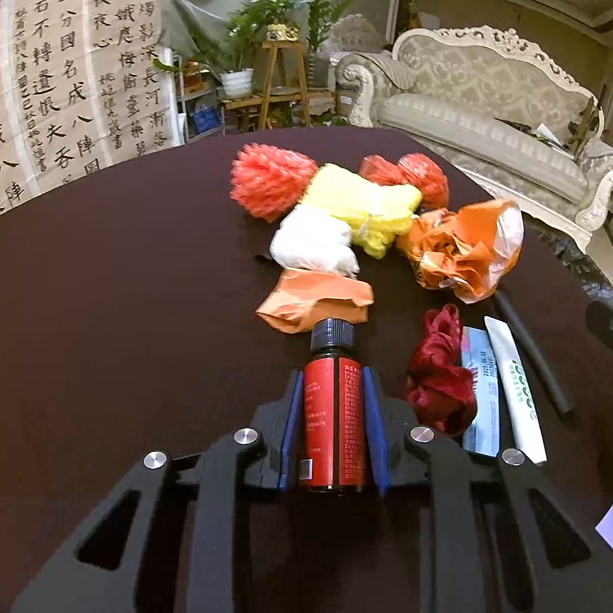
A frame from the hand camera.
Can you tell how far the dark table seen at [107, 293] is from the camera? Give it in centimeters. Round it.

Roughly 16 cm from the viewpoint.

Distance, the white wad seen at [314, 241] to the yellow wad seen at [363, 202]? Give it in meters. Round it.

approx 0.04 m

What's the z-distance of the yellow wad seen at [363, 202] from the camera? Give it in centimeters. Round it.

Estimated at 17 cm.

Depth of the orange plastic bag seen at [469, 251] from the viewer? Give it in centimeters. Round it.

Its depth is about 14 cm.

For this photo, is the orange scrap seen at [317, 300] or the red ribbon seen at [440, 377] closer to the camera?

The red ribbon.

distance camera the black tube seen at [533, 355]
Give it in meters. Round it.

The black tube seen at [533, 355] sits about 0.15 m away.

